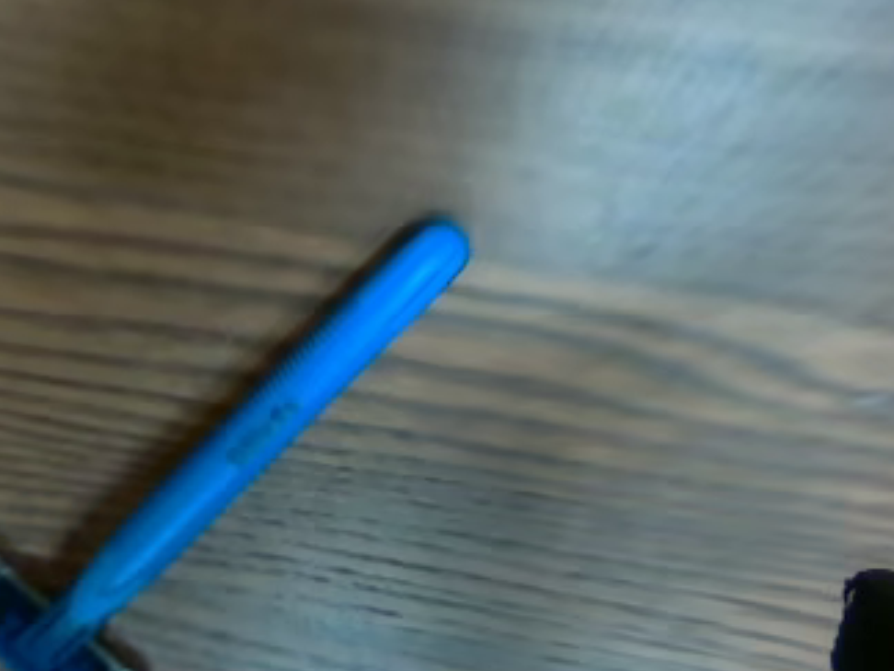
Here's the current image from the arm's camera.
If the gripper sweeps from the far left of the camera view to the far right, does it pass the blue razor @ (37, 636) after or before passing its current position?
1. before
2. after
Answer: 1
Should a person facing the camera turn right to look at the blue razor @ (37, 636)?
1. no
2. yes
Answer: 2
